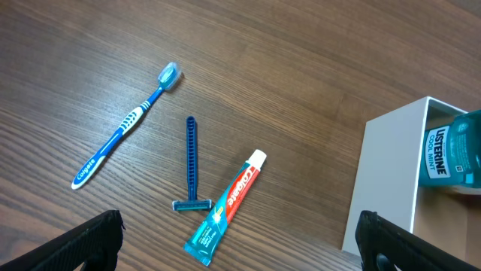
fingertips to the toothpaste tube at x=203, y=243 along approach axis ... 12.2 centimetres.
up/down move to align with the toothpaste tube (tool frame) ... 15.7 centimetres down.
the blue razor at x=194, y=204 forward separation from the gripper tips along the tool axis ... 14.7 centimetres.
the blue-and-white toothbrush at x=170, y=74 in-plane TCP correction ... 8.7 centimetres left, then 0.8 centimetres up.
fingertip plane to the blue-and-white toothbrush ... 23.7 centimetres.
left/right shift for the blue razor at x=194, y=204 ... 5.3 centimetres left.
the toothpaste tube L/R of the gripper ... Left.
